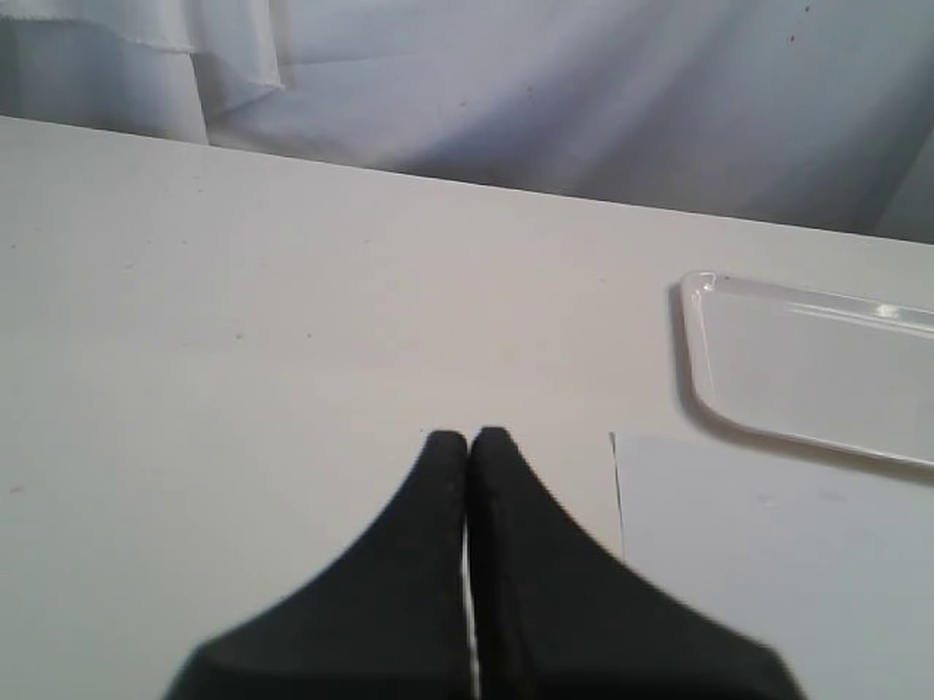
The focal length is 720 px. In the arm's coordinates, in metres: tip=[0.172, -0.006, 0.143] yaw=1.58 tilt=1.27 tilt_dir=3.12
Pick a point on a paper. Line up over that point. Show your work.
Paper: at (809, 554)
Going straight down, the gripper lands: below the image
Offset right in the image: about 0.195 m
Offset up in the image: about 0.138 m
Image right, in the arm's axes = (cos(yaw), sin(yaw)) = (cos(1.58), sin(1.58)) = (-0.009, 1.000)
Image up, in the arm's axes = (-sin(yaw), cos(yaw)) = (-1.000, -0.009)
Move = offset right * image right + offset up * image up = 0.195 * (-0.009, 1.000) + 0.138 * (-1.000, -0.009) = (-0.140, 0.194) m
Target = tip + move = (0.172, -0.006) + (-0.140, 0.194) = (0.032, 0.188) m
Length of the move = sqrt((-0.140)^2 + 0.194^2) = 0.239 m
Already lined up (within 0.02 m)? 0.239 >= 0.02, so no
